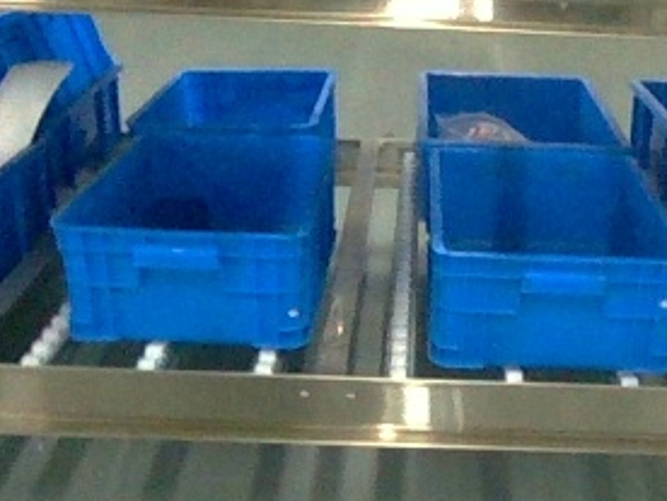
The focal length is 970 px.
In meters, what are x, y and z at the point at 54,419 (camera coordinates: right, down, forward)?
(-0.343, 0.210, 1.237)

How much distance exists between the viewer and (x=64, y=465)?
1.593 metres

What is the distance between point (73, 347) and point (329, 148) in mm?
504

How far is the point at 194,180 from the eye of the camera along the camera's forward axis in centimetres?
165.1

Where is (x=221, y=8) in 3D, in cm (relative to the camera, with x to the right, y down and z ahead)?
(-10.4, -22.7, 92.6)

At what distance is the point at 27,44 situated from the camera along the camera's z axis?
1.707 metres

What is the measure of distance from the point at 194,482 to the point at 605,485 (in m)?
0.648

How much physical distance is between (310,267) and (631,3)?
0.557 metres

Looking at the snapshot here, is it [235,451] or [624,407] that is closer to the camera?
[624,407]

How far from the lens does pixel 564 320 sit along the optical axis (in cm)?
120.0

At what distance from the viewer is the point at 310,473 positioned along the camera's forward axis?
1554mm

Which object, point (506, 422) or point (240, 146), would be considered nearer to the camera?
point (506, 422)

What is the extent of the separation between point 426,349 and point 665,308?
1.102ft

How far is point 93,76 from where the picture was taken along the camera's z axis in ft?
6.127

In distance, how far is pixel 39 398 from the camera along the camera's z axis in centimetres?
122.4

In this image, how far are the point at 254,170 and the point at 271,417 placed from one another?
0.544 metres

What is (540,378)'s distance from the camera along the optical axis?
124.6cm

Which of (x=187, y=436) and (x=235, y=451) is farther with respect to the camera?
(x=235, y=451)

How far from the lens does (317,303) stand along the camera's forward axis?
54.27 inches

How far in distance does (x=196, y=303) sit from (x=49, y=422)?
230 millimetres

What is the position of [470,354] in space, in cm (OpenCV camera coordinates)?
(17.5, 13.3, 123.0)
